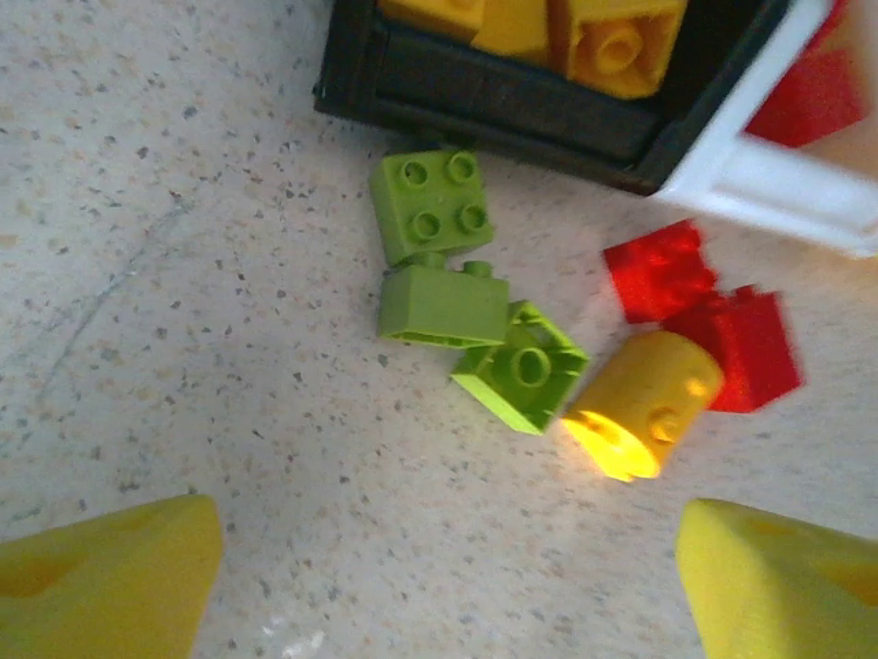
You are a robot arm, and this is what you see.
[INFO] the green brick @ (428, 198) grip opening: 1.4 inches
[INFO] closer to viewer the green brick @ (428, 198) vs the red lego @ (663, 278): The green brick
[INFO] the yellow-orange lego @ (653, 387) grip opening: 1.4 inches
